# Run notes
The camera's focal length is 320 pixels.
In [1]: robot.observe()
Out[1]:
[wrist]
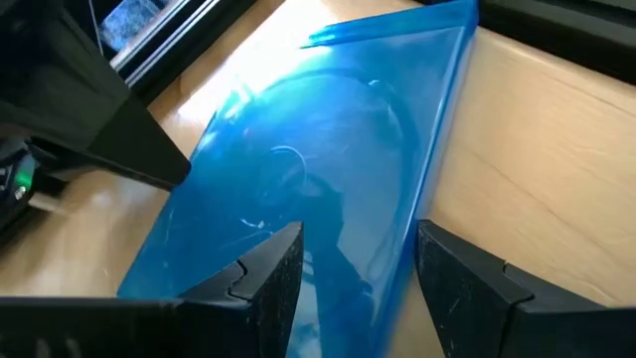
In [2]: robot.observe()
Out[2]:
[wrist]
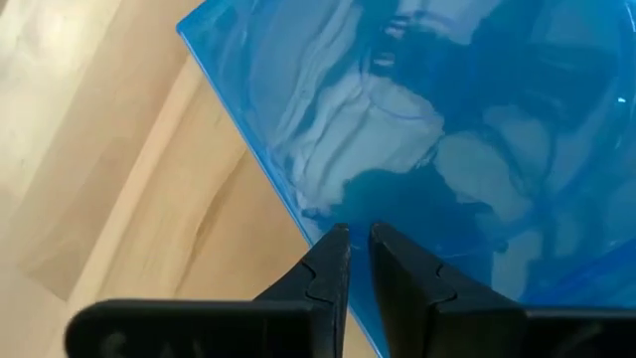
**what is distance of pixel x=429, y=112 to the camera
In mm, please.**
108 mm

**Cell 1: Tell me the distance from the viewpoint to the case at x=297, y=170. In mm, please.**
152 mm

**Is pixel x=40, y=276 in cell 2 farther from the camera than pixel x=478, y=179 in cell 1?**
yes

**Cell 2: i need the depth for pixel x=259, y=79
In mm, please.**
119 mm

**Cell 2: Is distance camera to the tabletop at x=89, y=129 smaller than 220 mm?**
yes

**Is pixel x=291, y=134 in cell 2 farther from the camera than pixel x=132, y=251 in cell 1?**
no

